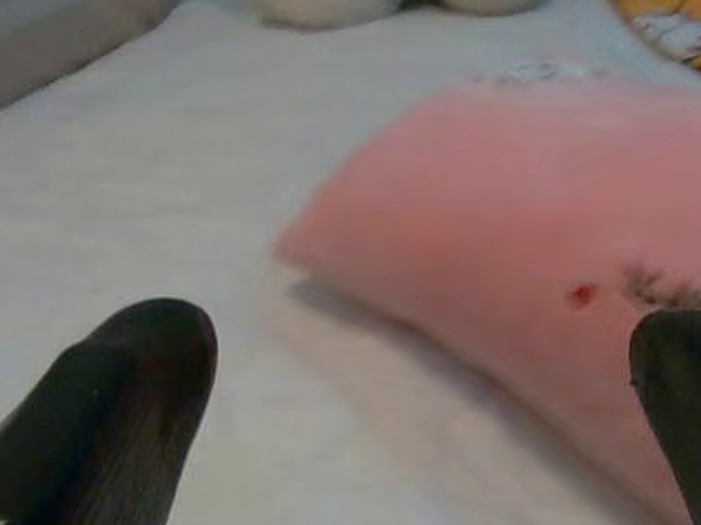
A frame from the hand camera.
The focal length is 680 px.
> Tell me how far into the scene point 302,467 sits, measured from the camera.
33.2 cm
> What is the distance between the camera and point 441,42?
91.4 cm
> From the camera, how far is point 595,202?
27.2 cm
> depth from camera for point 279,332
42.2 cm
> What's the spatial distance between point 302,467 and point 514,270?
14.3 cm
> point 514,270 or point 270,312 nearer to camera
point 514,270
